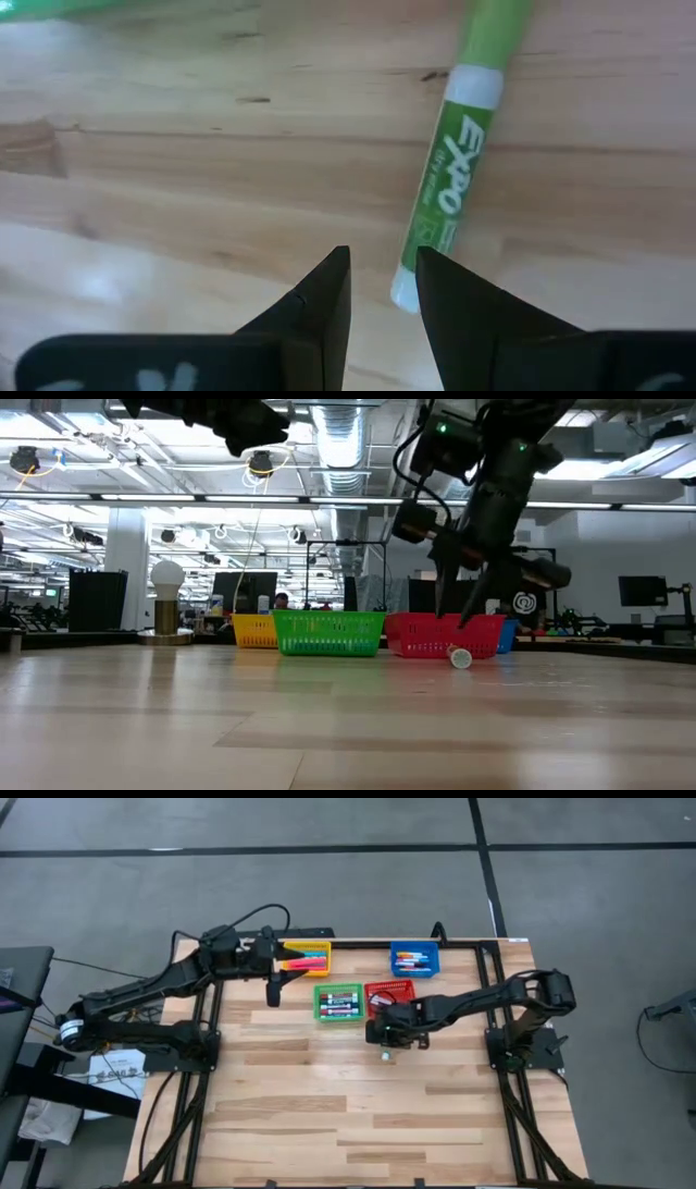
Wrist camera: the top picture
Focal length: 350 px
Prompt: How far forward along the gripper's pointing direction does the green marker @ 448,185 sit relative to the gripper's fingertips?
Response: 12 mm

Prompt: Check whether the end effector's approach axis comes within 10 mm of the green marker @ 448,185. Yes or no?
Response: No

